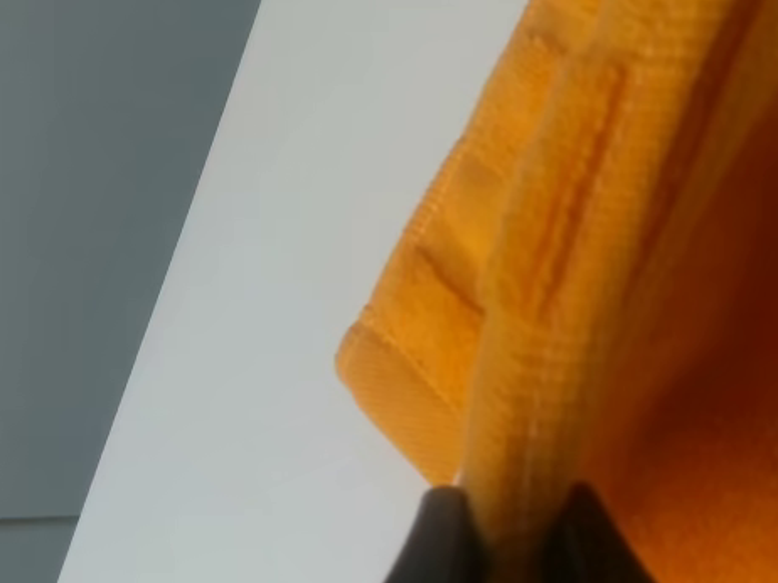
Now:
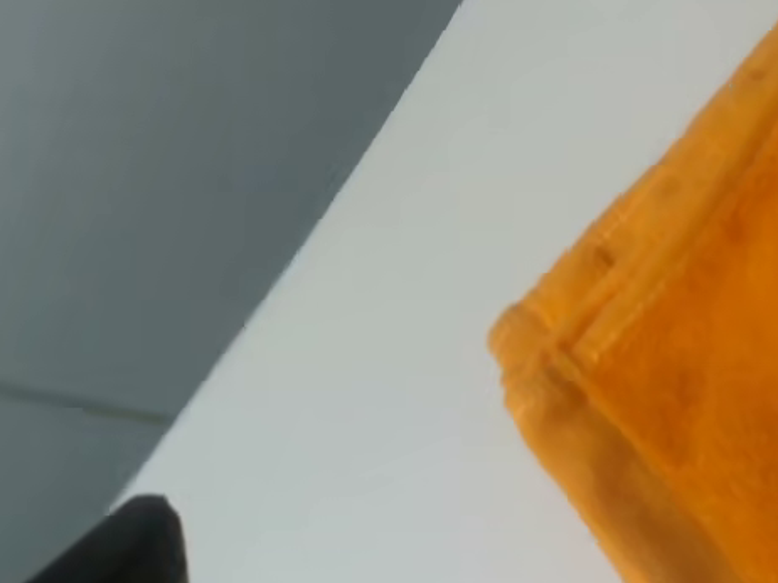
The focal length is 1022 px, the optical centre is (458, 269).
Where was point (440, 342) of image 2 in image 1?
[295, 347]
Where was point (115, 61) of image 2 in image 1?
out of view
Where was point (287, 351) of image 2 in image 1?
[154, 382]
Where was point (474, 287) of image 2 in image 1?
[319, 285]
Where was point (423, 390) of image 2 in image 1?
[286, 399]
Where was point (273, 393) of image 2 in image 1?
[146, 427]
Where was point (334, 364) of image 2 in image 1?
[199, 388]
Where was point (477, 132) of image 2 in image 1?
[302, 126]
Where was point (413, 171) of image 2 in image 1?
[248, 176]
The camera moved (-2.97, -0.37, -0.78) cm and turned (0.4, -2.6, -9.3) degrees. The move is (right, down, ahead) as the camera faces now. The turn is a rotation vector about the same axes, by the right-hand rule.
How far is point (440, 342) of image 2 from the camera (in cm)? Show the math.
Same point in image 1: (295, 347)
Lens distortion: small
Corrected for the turn = (295, 347) rotated by (-0.4, 2.6, 9.3) degrees = (331, 330)
Shift in x = 331 − 440 = -109 px
Pixels from centre = 331 − 458 = -127 px
Depth = (focal length × move right − pixels from centre × move ahead) ÷ shift = (1022 × (-2.97) − (-127) × (-0.78)) ÷ (-109) = (-3035.34 − 99.06) ÷ (-109) = -3134.4 ÷ (-109) = 28.8 cm
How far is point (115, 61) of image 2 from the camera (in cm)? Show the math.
Same point in image 1: out of view, so can't triangulate
Depth ≈ 47.0 cm
